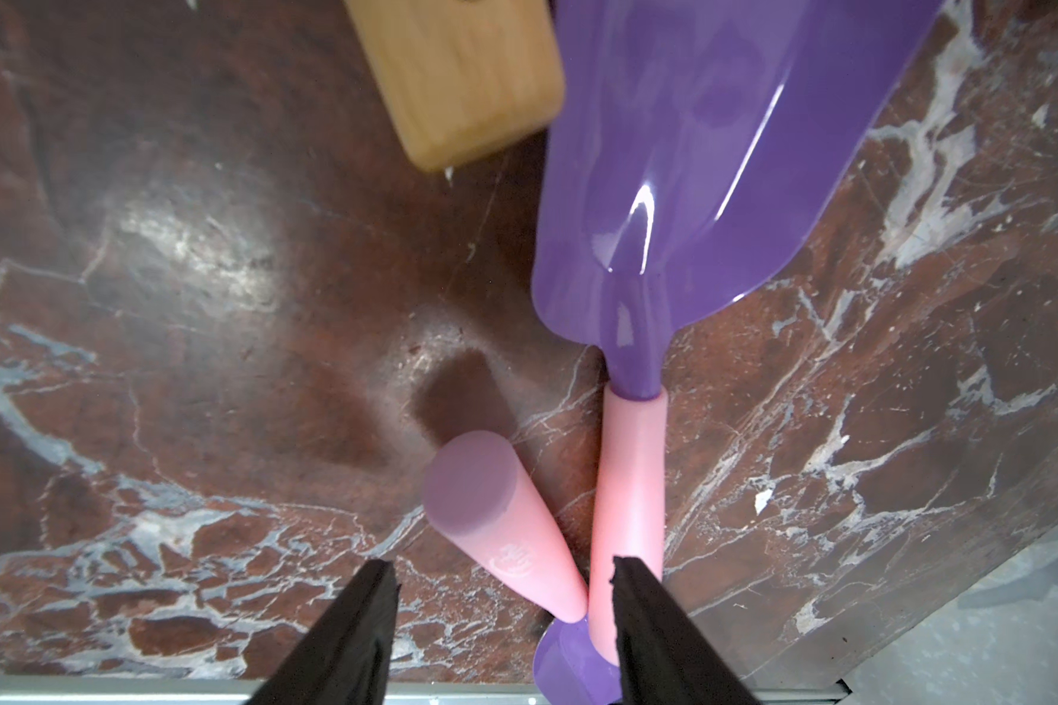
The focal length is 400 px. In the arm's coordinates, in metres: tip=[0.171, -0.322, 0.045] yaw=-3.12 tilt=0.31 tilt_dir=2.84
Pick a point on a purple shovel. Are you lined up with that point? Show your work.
Purple shovel: pixel (724, 102)
Where the gripper would land: (496, 559)
Gap right in the picture ≈ 0.049 m
Gap up in the picture ≈ 0.091 m
Picture right, in the arm's axes = (cos(yaw), sin(yaw)) = (cos(-3.12), sin(-3.12)) = (-1.000, -0.022)
Picture up, in the arm's axes = (-sin(yaw), cos(yaw)) = (0.022, -1.000)
Move = gap right × picture right + gap up × picture up = 0.049 × (-1.000, -0.022) + 0.091 × (0.022, -1.000) = (-0.047, -0.092) m
Goal = tip + move = (0.171, -0.322) + (-0.047, -0.092) = (0.124, -0.414) m
Distance to move = √((-0.047)² + (-0.092)²) = 0.103 m
Lined up (within 0.02 m)? 0.103 ≥ 0.02, so no
